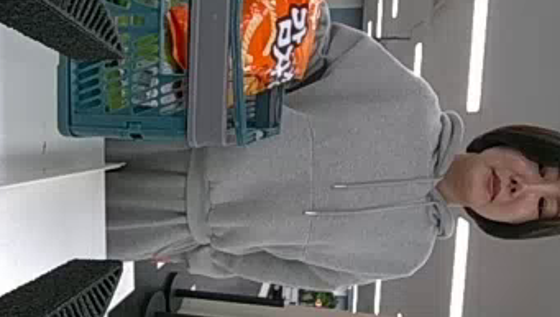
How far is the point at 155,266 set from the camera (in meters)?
2.447

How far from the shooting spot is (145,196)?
2.246ft

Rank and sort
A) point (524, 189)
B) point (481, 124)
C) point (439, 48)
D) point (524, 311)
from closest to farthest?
point (524, 189)
point (524, 311)
point (481, 124)
point (439, 48)

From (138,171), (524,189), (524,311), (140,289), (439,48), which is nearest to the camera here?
(524,189)

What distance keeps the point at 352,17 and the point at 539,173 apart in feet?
47.578

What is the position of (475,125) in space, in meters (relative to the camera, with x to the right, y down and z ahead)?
(2.005, -0.339, 3.794)

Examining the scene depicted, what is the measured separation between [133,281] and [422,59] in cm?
541.7

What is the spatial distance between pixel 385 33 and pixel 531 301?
768.2 cm

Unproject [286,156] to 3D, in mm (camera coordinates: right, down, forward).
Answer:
(11, -3, 650)

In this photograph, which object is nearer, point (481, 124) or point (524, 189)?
point (524, 189)

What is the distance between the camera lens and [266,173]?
0.651 metres

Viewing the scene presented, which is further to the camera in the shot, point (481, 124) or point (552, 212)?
point (481, 124)

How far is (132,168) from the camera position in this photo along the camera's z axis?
0.693 meters

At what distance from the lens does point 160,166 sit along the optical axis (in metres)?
0.686

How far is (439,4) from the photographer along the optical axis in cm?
503.4

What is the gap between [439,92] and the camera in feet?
16.488

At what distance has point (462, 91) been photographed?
4.221 m

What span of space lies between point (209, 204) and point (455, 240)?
4.150 meters

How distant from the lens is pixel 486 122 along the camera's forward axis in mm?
3559

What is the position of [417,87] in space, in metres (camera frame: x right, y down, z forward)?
(0.260, -0.134, 0.693)

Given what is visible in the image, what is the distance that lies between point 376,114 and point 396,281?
6.949 metres

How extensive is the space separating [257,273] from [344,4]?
14.588 metres

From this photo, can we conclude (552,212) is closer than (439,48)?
Yes
